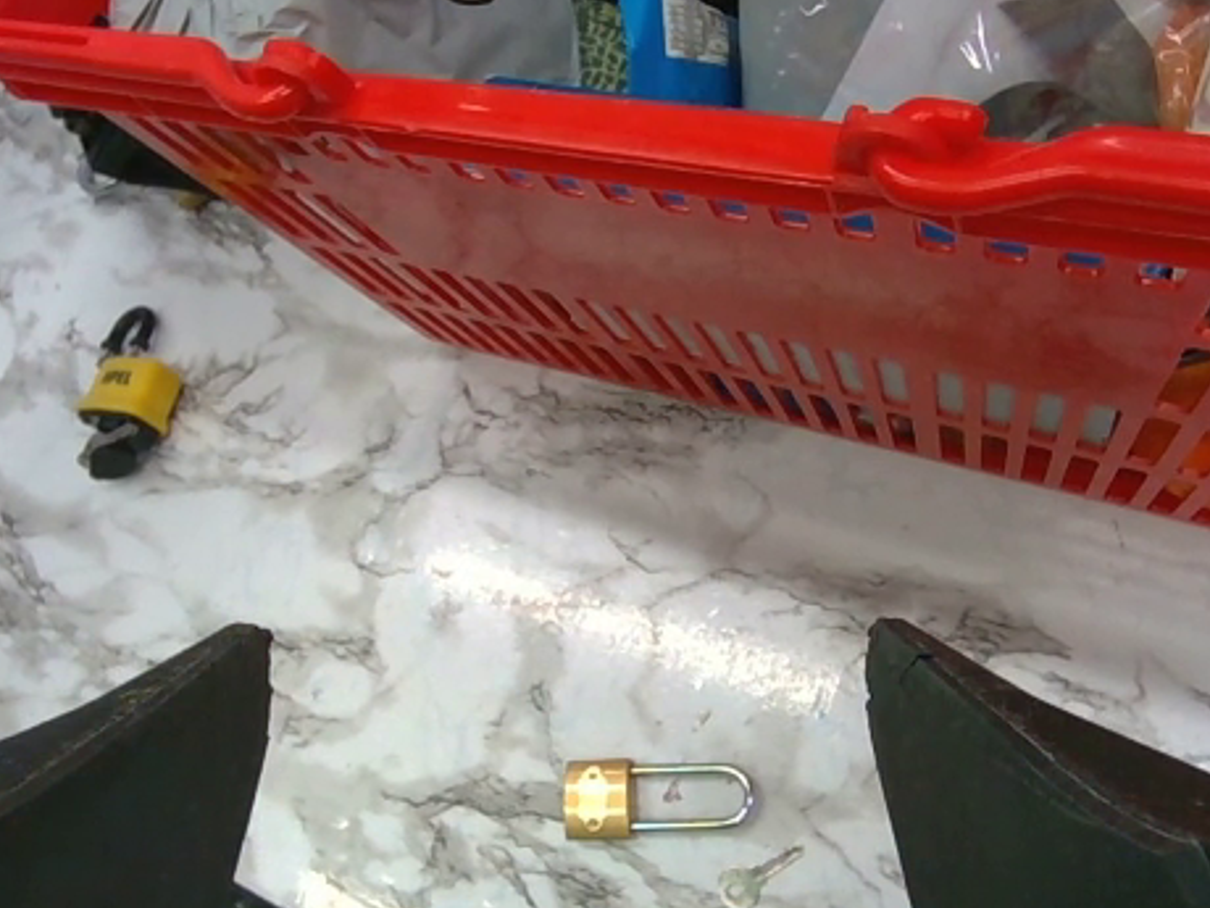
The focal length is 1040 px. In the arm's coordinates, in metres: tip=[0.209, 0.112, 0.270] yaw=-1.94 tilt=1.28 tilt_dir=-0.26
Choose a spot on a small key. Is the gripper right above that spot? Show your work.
Small key: pixel (743, 882)
Going straight down, the gripper lands at: (824, 814)
Offset right in the image ~ -0.031 m
Offset up in the image ~ -0.024 m
Image right, in the arm's axes = (cos(yaw), sin(yaw)) = (cos(-1.94), sin(-1.94)) = (-0.361, -0.933)
Image up, in the arm's axes = (-sin(yaw), cos(yaw)) = (0.933, -0.361)
Move = offset right * image right + offset up * image up = -0.031 * (-0.361, -0.933) + (-0.024) * (0.933, -0.361) = (-0.011, 0.038) m
Goal = tip + move = (0.209, 0.112) + (-0.011, 0.038) = (0.198, 0.150) m
Distance to move = sqrt((-0.011)**2 + 0.038**2) = 0.040 m
Lined up (within 0.02 m)? 0.040 >= 0.02, so no
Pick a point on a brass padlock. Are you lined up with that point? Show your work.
Brass padlock: pixel (595, 782)
Going straight down, the gripper lands at: (824, 814)
Offset right in the image ~ -0.085 m
Offset up in the image ~ 0.013 m
Image right, in the arm's axes = (cos(yaw), sin(yaw)) = (cos(-1.94), sin(-1.94)) = (-0.361, -0.933)
Image up, in the arm's axes = (-sin(yaw), cos(yaw)) = (0.933, -0.361)
Move = offset right * image right + offset up * image up = -0.085 * (-0.361, -0.933) + 0.013 * (0.933, -0.361) = (0.043, 0.075) m
Goal = tip + move = (0.209, 0.112) + (0.043, 0.075) = (0.252, 0.187) m
Distance to move = sqrt(0.043**2 + 0.075**2) = 0.086 m
Lined up (within 0.02 m)? 0.086 >= 0.02, so no
